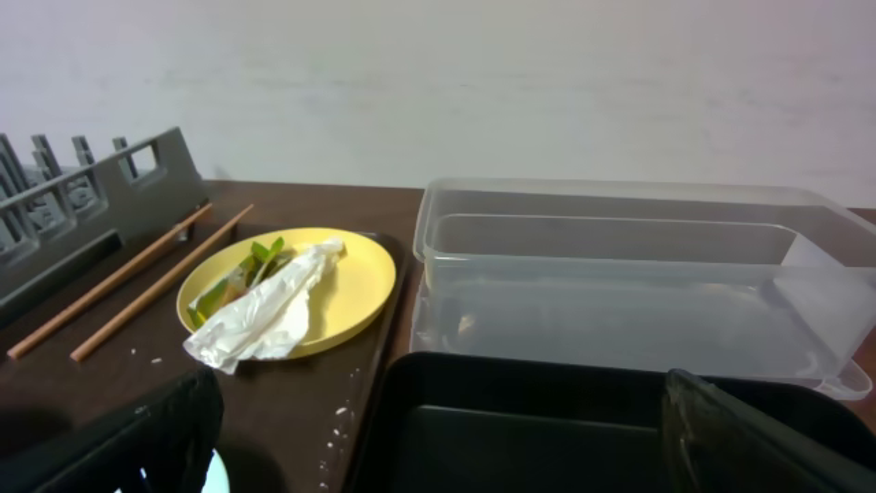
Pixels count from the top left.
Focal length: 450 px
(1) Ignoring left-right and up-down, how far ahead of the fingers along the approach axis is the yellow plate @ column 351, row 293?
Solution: 27.3 centimeters.
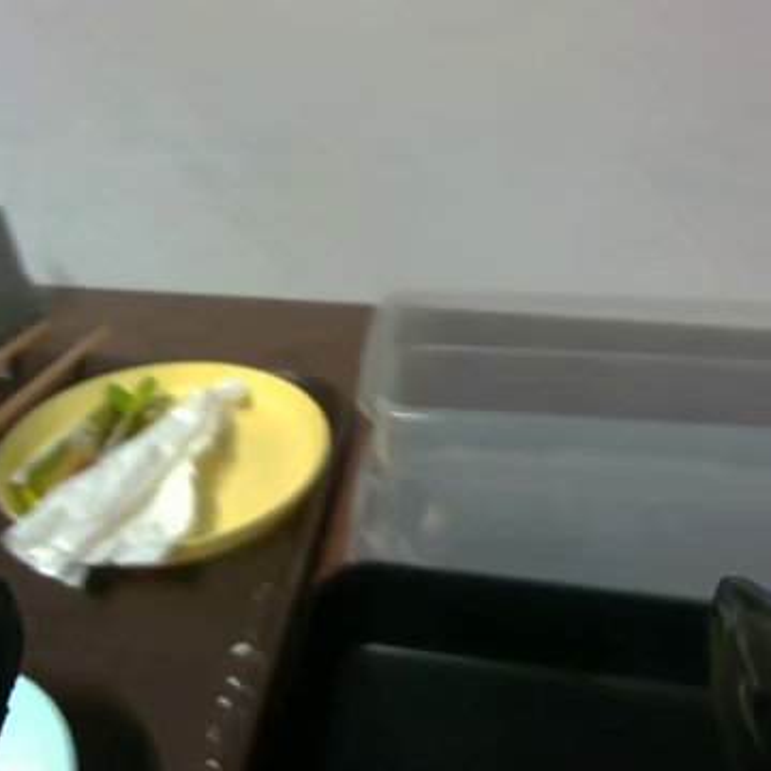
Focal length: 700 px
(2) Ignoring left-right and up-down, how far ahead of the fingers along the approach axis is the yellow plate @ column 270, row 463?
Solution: 27.5 centimeters.
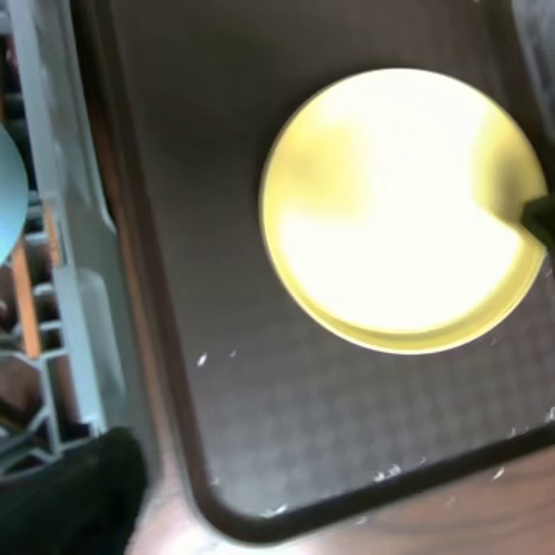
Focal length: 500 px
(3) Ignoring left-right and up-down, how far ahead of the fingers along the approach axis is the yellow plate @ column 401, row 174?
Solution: 28.0 centimeters.
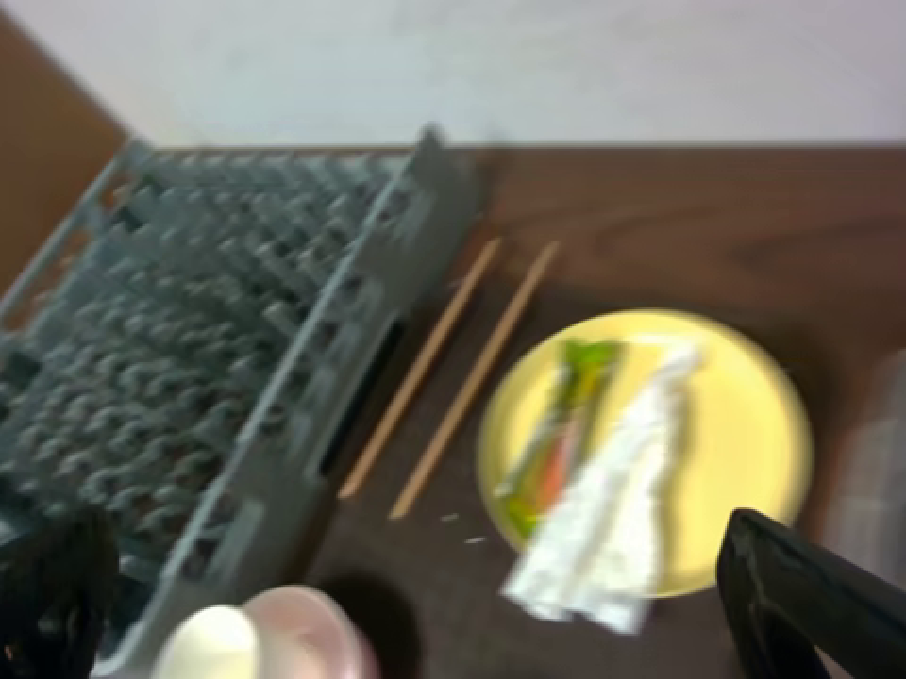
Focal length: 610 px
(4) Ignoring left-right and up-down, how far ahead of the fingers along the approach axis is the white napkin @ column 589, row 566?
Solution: 18.7 centimeters.
